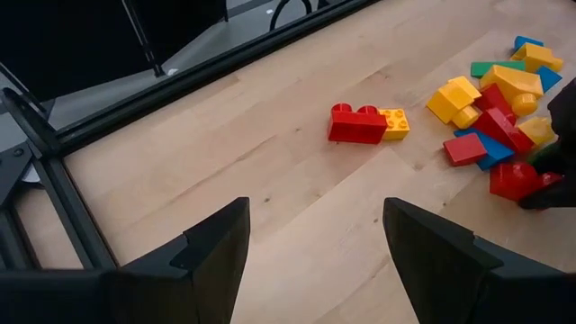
the spot at pixel [422, 13] rearward offset from the spot at pixel [118, 222] (inches)	7.9
nearest pick (the spot at pixel [431, 232], the spot at pixel [345, 139])	spot at pixel [431, 232]
sensor-to-spot at pixel [86, 28] distance (inches)	45.0
